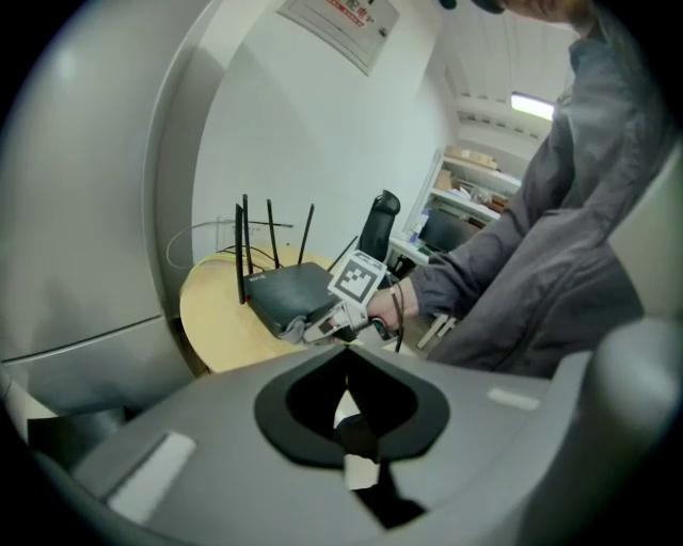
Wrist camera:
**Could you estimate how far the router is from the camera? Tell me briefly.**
About 34.5 centimeters from the camera.

